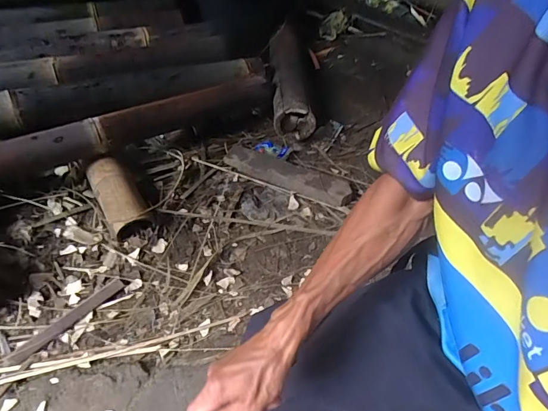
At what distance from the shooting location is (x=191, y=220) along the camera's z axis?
0.817m

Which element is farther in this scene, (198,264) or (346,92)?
(346,92)

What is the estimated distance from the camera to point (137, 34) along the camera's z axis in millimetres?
987

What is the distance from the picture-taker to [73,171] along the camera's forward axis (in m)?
0.845

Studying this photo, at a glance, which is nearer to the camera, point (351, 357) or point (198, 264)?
point (351, 357)

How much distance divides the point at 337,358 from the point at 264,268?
1.004 feet

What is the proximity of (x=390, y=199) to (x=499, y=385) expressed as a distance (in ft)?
0.581

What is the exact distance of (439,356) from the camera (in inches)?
16.92

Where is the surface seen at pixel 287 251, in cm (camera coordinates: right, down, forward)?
(2.6, 9.0, 79.9)

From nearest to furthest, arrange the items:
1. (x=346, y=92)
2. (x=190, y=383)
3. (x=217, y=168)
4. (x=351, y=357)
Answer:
(x=351, y=357), (x=190, y=383), (x=217, y=168), (x=346, y=92)

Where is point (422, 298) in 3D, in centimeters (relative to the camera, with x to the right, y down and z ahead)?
(17.3, 10.9, 47.6)

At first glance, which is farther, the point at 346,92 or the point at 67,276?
the point at 346,92

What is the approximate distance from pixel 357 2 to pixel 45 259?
1330mm

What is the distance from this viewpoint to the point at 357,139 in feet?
3.369

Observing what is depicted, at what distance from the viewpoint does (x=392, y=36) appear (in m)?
1.309

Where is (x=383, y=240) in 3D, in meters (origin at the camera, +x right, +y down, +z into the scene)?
(0.107, 0.034, 0.395)

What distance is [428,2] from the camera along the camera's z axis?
1.706 metres

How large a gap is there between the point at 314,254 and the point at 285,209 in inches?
4.91

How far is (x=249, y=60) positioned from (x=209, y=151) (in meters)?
0.260

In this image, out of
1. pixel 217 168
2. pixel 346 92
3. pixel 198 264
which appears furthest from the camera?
pixel 346 92

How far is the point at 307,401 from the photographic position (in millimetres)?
485

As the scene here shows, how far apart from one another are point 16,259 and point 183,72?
523 millimetres

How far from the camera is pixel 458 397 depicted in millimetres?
409
